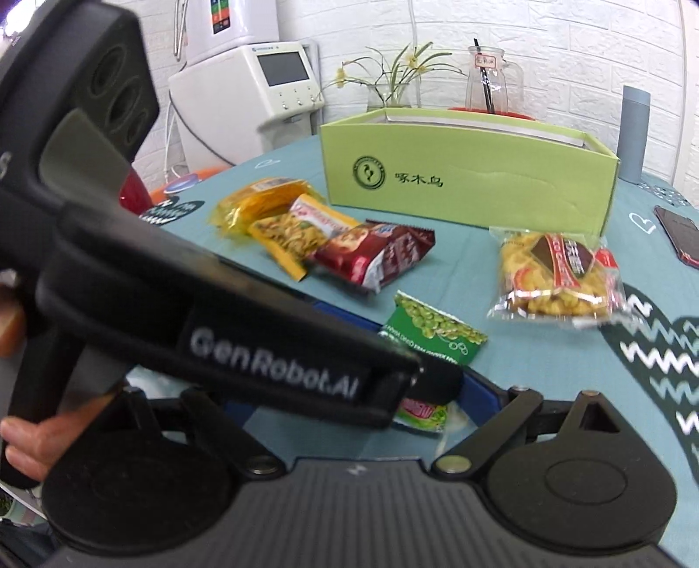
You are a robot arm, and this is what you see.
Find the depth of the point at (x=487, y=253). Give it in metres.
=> 0.251
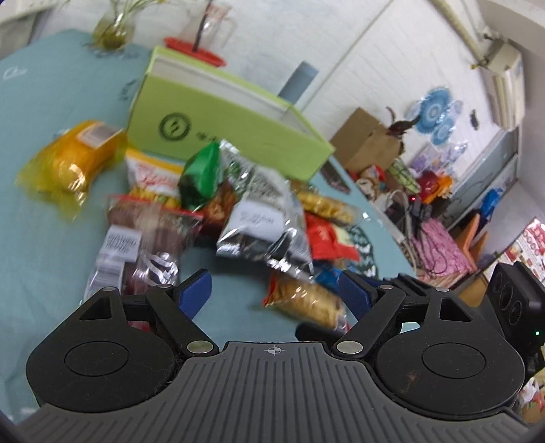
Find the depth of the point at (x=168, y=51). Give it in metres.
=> 0.299
